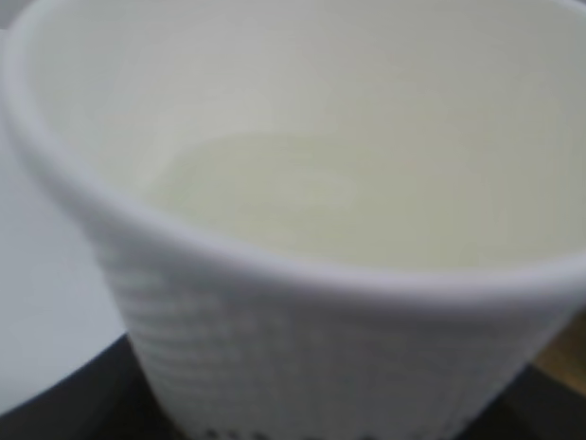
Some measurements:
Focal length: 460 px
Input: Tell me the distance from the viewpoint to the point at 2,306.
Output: 217 mm
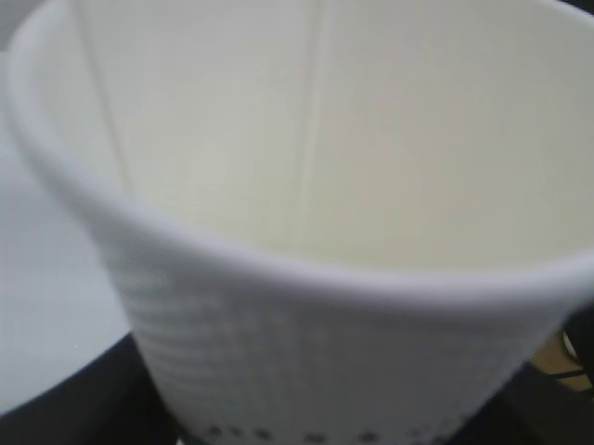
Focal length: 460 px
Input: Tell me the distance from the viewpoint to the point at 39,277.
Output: 235 mm
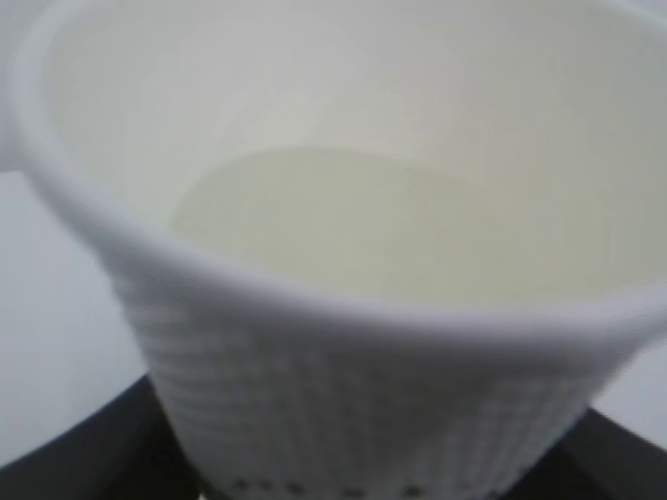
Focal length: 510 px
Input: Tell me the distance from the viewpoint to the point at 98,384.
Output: 183 mm
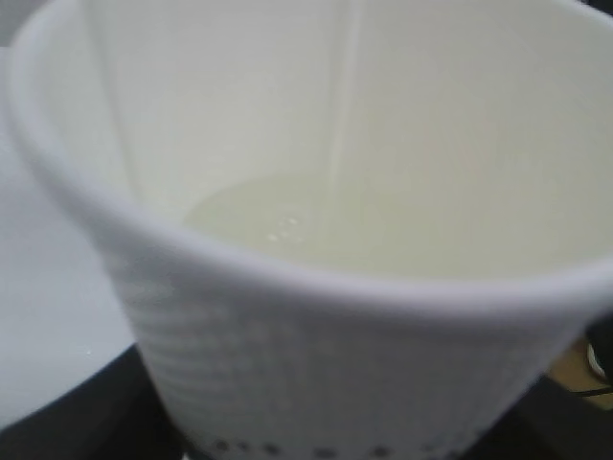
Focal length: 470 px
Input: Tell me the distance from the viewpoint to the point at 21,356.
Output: 203 mm
